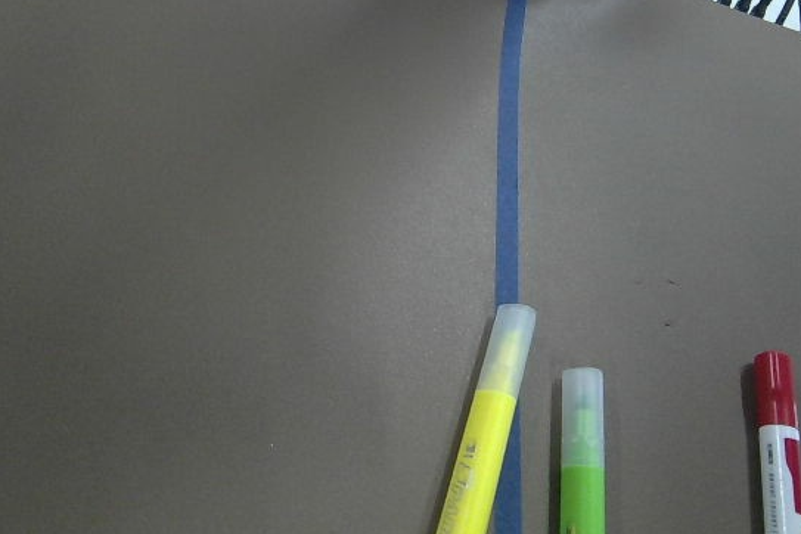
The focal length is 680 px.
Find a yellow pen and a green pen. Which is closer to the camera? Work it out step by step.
Yellow pen: at (472, 484), depth ~ 22.6 cm
Green pen: at (581, 415), depth ~ 25.0 cm
Comparison: 22.6 < 25.0
Answer: yellow pen
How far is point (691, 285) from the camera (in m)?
0.306
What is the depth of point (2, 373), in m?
0.203
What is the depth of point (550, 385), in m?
0.262
